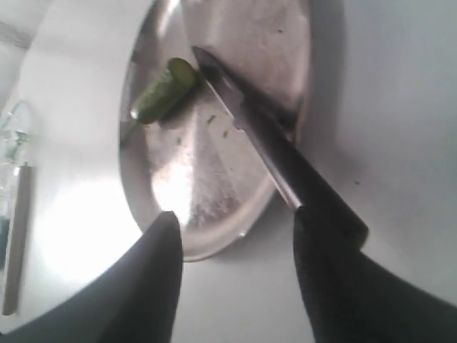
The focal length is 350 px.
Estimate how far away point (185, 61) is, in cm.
30.2
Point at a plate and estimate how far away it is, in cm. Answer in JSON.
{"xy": [207, 186], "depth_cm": 28.4}
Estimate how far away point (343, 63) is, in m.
0.22
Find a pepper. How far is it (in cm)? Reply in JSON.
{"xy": [163, 89], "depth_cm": 30.3}
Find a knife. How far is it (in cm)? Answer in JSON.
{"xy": [285, 161], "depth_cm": 16.8}
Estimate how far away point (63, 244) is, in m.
0.54
